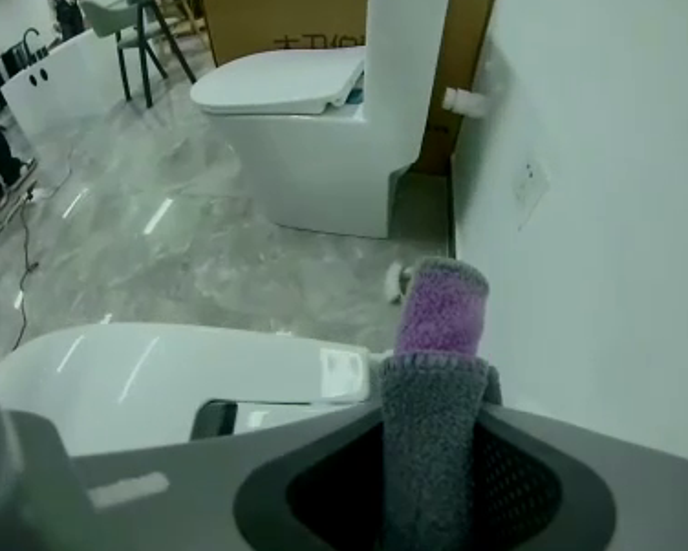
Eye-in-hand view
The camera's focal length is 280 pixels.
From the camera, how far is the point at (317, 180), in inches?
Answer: 26.7 inches
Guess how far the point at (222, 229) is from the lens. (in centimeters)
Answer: 92.2 centimeters
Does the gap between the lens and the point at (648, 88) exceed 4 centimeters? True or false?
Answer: True
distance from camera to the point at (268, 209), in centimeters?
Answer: 84.2 centimeters
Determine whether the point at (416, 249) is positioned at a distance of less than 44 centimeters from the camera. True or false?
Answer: False
